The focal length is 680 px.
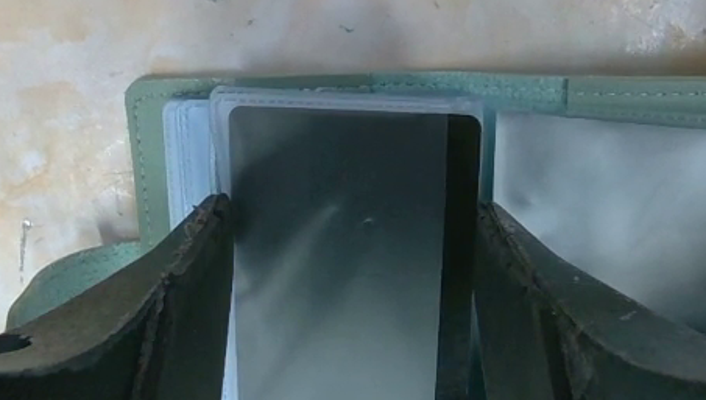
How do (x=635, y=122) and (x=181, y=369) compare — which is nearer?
(x=181, y=369)

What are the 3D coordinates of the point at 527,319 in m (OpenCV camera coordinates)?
(0.027, 0.018, 0.105)

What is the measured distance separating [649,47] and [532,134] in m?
0.033

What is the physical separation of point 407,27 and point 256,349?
3.32 inches

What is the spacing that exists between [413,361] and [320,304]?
0.026m

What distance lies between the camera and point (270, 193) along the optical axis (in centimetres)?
15.3

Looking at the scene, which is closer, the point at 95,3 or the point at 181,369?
the point at 181,369

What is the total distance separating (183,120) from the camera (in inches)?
6.23

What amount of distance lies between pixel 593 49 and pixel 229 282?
9.3 cm

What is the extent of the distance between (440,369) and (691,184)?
7.1cm

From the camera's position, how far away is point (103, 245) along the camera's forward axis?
17.4 centimetres

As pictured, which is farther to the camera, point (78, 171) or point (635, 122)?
point (78, 171)

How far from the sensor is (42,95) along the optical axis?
0.162 metres

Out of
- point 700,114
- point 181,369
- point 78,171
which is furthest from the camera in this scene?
point 78,171

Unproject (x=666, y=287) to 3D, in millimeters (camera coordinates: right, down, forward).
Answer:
(72, 20, 156)

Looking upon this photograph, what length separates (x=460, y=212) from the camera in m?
0.150

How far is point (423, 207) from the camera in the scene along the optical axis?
150mm

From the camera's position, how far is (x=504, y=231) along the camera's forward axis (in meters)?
0.127

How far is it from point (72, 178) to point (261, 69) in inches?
2.22

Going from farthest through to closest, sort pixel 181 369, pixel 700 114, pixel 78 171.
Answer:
pixel 78 171, pixel 700 114, pixel 181 369

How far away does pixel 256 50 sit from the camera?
0.505ft

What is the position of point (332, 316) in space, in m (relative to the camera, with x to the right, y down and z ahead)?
(-0.005, 0.027, 0.161)

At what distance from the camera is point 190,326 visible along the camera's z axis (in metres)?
0.103
